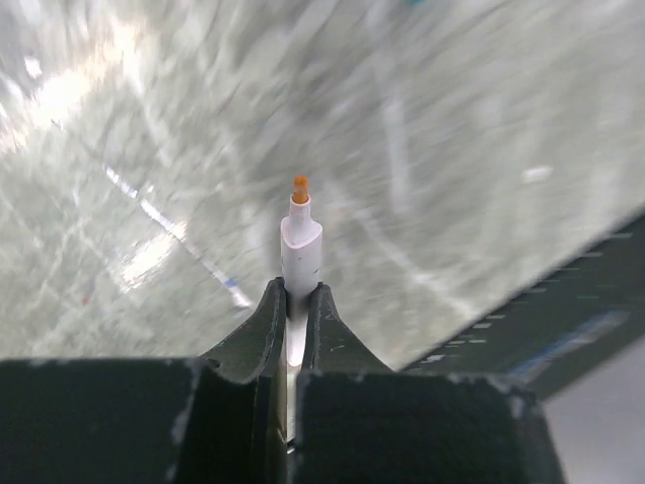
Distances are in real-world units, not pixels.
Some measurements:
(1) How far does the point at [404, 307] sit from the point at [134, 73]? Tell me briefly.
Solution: approx 190 mm
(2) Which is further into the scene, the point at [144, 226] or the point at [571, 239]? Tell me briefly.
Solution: That would be the point at [571, 239].
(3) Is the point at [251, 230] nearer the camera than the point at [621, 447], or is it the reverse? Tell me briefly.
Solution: I'd say the point at [251, 230].
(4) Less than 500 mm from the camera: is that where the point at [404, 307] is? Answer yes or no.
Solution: yes
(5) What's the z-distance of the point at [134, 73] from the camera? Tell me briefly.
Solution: Depth: 161 mm.
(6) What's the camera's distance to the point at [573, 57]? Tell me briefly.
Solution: Estimated at 197 mm.
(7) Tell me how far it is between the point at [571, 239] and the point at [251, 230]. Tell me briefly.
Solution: Best guess: 202 mm.
